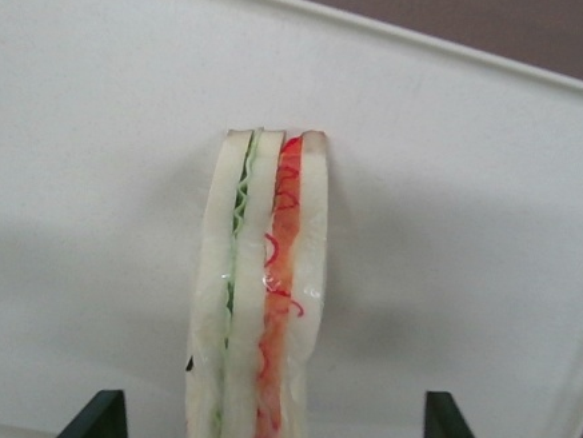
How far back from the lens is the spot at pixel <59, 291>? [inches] 10.3 in
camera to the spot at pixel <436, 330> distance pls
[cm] 26.7 cm
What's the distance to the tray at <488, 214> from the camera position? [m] 0.250 m
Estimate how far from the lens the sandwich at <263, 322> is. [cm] 18.9 cm
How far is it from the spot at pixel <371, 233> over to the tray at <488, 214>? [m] 0.059 m
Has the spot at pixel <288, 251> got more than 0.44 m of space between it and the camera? no
